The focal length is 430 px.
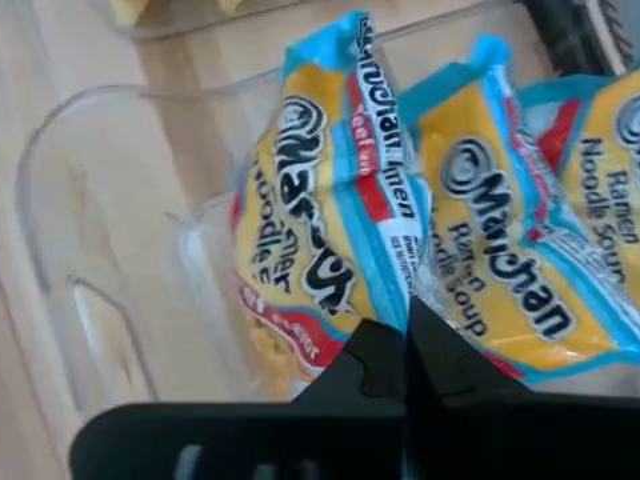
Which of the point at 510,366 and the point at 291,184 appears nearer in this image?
the point at 291,184

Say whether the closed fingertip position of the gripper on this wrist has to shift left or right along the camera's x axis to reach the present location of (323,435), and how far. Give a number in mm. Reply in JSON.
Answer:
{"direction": "left", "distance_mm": 19}

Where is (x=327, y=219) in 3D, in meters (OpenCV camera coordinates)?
(0.002, -0.005, 0.101)

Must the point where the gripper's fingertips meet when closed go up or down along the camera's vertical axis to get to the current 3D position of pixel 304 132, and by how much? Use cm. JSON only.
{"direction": "up", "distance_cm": 4.7}

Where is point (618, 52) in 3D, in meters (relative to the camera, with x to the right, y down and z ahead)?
(0.165, -0.104, 0.222)

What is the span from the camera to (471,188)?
0.156m

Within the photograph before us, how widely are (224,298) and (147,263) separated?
44 mm

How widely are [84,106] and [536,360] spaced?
0.254 m

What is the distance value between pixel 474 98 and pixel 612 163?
0.070 m

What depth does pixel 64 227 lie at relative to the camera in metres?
0.231

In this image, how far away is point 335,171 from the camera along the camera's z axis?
0.337 feet

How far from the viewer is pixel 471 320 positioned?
15.9 cm

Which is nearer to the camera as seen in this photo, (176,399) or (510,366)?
(510,366)

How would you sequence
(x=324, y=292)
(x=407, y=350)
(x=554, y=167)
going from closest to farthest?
(x=407, y=350)
(x=324, y=292)
(x=554, y=167)

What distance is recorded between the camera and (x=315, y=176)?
0.106 m

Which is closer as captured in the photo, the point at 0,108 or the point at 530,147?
the point at 530,147

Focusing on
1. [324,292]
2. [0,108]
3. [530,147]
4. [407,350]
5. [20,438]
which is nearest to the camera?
[407,350]

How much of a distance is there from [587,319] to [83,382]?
0.745 feet

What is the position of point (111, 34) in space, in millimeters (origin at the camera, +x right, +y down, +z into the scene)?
(-116, -115, 248)

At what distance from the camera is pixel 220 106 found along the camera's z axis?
0.801 ft

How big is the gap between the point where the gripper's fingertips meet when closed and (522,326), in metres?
0.071

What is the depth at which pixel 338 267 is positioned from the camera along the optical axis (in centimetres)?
9.9

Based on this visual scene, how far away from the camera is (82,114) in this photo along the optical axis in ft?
0.790

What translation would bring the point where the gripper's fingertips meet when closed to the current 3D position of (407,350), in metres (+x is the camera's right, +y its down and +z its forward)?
(-0.003, 0.001, -0.029)

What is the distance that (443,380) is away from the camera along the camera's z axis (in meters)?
0.063

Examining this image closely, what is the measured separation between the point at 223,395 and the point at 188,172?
119 millimetres

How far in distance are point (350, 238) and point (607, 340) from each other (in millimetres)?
104
